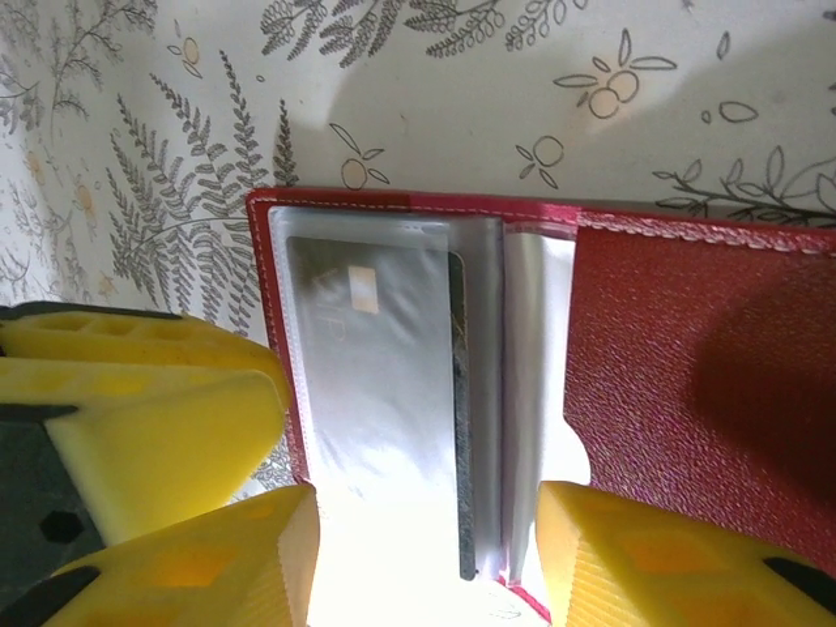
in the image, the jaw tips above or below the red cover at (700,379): below
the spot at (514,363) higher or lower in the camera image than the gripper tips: higher
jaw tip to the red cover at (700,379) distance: 5.2 centimetres
